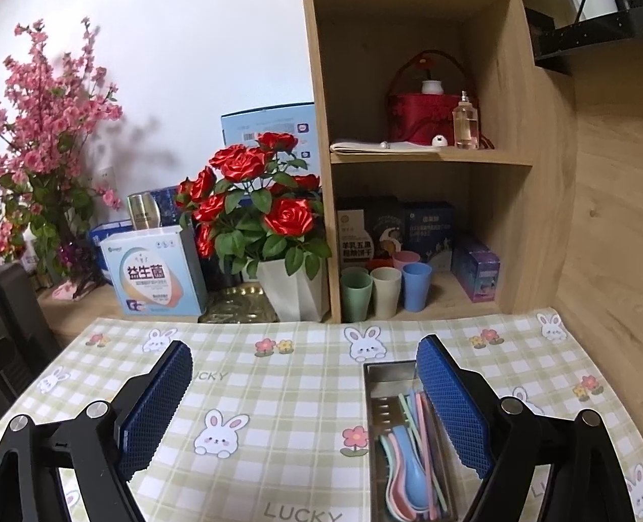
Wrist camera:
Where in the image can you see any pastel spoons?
(409, 475)
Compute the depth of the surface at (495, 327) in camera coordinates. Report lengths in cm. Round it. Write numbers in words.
sixty centimetres
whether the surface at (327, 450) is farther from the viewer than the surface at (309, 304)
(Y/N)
N
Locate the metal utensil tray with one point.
(383, 412)
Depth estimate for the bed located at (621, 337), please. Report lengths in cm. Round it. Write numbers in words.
bed not found
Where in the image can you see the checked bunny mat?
(286, 457)
